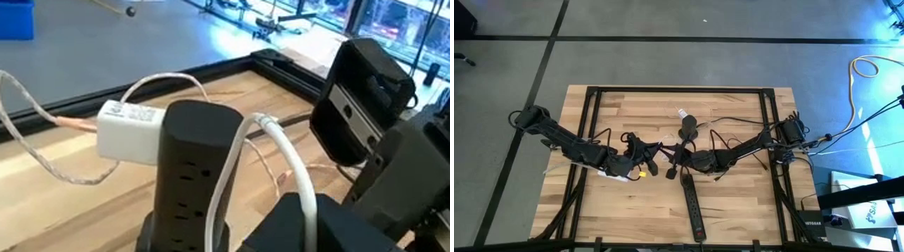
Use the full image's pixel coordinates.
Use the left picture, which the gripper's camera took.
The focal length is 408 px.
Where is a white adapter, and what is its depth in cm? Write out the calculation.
Location: (131, 132)
Edges: (123, 161), (132, 104)
Apparent span = sqrt((132 - 123)^2 + (161 - 104)^2) = 58 px
Physical span: about 4.5 cm
Distance = focal length * physical span / apparent span = 408 * 4.5 / 58 = 31.7 cm
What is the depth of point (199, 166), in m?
0.290
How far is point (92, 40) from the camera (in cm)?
267.1
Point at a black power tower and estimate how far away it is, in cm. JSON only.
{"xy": [187, 198], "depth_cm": 30.6}
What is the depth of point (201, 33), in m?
3.198
